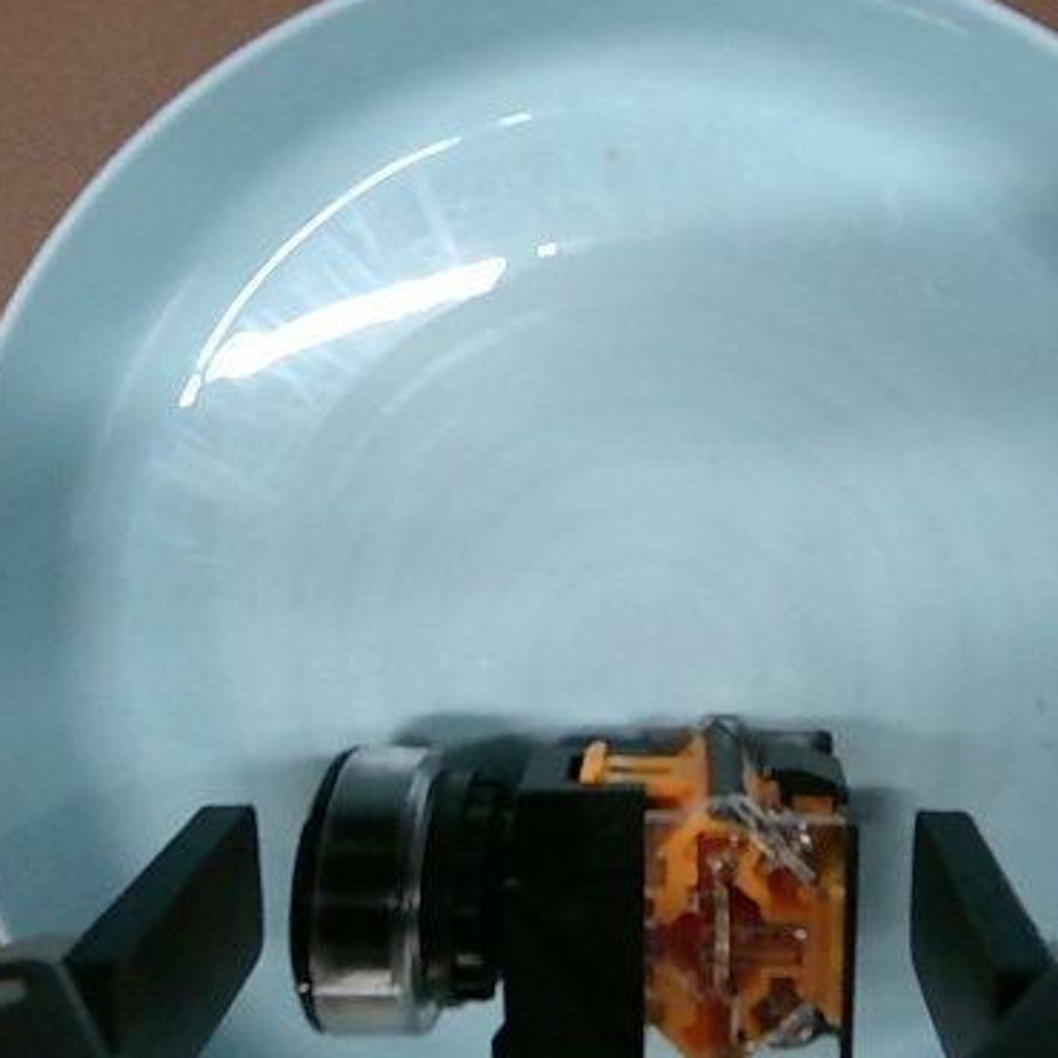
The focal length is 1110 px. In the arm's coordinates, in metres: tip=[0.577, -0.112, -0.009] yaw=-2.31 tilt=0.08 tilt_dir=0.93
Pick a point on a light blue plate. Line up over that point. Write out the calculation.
Light blue plate: pixel (604, 327)
Going straight down, the gripper lands at: (585, 871)
Error right in the picture ≈ 0.006 m
Error up in the picture ≈ 0.080 m
Picture right, in the arm's axes = (cos(yaw), sin(yaw)) = (cos(-2.31), sin(-2.31)) = (-0.674, -0.739)
Picture up, in the arm's axes = (-sin(yaw), cos(yaw)) = (0.739, -0.674)
Move = error right · picture right + error up · picture up = 0.006 · (-0.674, -0.739) + 0.080 · (0.739, -0.674) = (0.055, -0.058) m
New position = tip + move = (0.577, -0.112) + (0.055, -0.058) = (0.632, -0.170) m
Distance to move = √(0.055² + (-0.058)²) = 0.080 m
Already lined up (within 0.02 m)? 0.080 ≥ 0.02, so no
